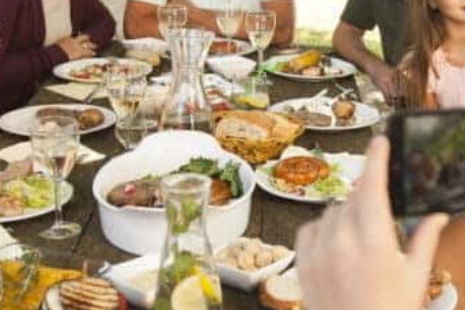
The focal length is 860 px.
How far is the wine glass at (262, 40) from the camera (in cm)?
425.4
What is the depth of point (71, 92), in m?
3.914
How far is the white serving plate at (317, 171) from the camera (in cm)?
270.1
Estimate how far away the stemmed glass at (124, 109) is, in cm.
283.2
